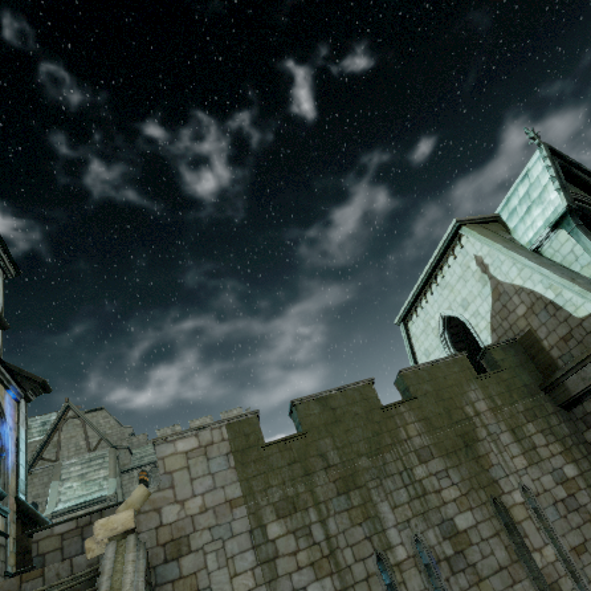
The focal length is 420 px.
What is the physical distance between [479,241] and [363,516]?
9.33 metres

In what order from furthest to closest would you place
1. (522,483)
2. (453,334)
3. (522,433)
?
(453,334) → (522,433) → (522,483)

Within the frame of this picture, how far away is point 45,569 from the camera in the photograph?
815 centimetres

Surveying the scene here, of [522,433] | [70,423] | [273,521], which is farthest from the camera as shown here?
[70,423]

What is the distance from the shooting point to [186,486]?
9217mm

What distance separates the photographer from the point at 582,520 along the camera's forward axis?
9672 millimetres

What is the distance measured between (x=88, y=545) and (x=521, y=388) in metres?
11.2

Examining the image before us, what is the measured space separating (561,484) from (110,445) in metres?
39.1

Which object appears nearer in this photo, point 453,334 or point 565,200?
point 565,200

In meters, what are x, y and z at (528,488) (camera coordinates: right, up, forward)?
(5.91, -4.88, 10.00)

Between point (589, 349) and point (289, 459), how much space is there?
8089mm

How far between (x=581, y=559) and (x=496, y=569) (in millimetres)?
2263

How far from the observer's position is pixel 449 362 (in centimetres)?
1201

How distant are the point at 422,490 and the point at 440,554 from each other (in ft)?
4.32

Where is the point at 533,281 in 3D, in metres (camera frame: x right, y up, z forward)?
(7.18, 0.40, 11.92)

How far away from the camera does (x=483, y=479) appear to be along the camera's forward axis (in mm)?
10020

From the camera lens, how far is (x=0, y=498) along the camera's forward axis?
10.5 meters

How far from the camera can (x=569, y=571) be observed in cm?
913

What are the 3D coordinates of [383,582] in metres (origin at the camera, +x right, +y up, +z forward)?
(1.86, -5.91, 8.50)

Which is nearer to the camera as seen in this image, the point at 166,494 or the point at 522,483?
the point at 166,494

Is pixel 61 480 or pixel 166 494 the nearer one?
pixel 166 494

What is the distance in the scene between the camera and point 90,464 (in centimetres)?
3922

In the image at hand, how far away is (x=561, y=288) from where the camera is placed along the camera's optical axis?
36.0ft
